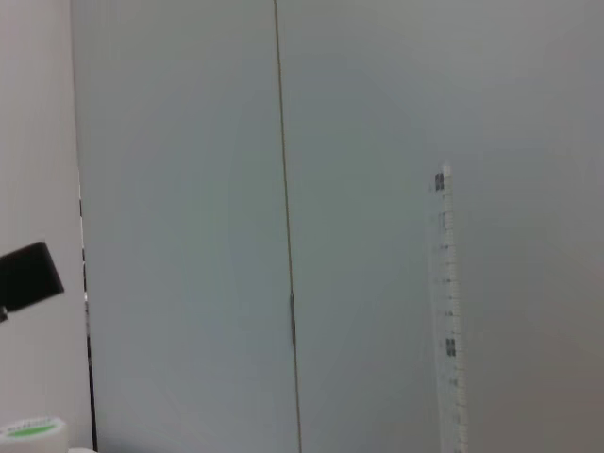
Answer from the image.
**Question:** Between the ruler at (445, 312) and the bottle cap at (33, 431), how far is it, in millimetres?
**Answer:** 270 millimetres

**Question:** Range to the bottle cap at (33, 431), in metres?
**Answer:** 0.257 metres

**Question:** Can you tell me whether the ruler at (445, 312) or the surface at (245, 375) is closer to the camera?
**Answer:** The ruler at (445, 312)

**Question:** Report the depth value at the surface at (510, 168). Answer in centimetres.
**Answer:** 37.6 centimetres

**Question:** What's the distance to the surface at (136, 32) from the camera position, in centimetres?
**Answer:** 66.8 centimetres

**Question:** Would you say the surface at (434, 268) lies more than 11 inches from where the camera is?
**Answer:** Yes

